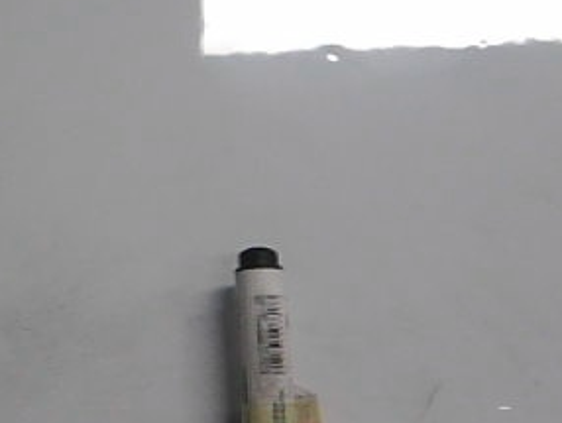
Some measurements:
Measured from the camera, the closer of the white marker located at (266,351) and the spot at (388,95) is the white marker located at (266,351).
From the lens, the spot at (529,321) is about 0.341 metres away.
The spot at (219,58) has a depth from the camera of 0.342 metres.
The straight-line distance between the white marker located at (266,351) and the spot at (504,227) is 0.099 metres.
